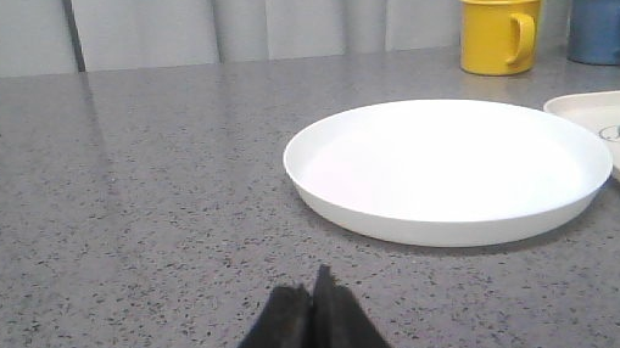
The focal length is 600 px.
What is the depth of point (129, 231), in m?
0.329
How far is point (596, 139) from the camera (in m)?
0.351
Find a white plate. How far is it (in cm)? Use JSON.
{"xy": [414, 172], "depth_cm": 37.4}
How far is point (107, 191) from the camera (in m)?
0.380
